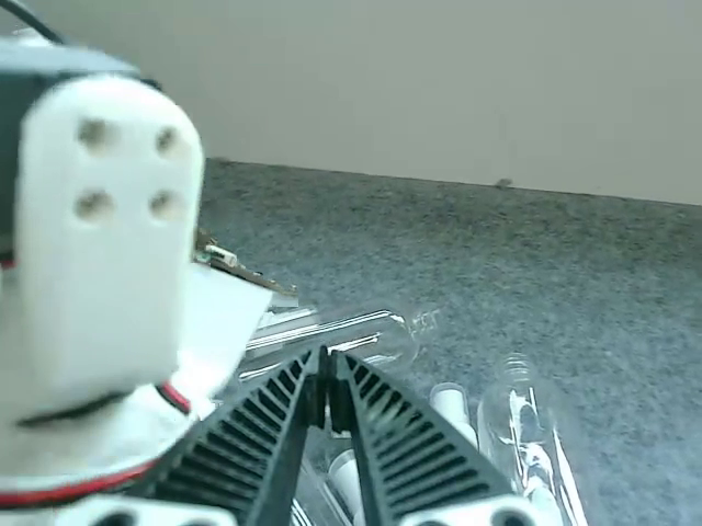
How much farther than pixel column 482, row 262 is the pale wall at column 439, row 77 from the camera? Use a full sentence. The front-to-back separation from pixel column 482, row 262 back to the pale wall at column 439, row 77 is 54 millimetres.
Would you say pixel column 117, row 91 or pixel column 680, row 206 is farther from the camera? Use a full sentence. Between pixel column 117, row 91 and pixel column 680, row 206, the more distant from the lens is pixel column 680, row 206.
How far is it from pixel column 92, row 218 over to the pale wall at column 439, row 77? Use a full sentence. Pixel column 92, row 218 and the pale wall at column 439, row 77 are 368 millimetres apart.
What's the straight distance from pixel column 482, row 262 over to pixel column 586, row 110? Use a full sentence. Measured point to point, pixel column 482, row 262 and pixel column 586, row 110 are 155 millimetres apart.
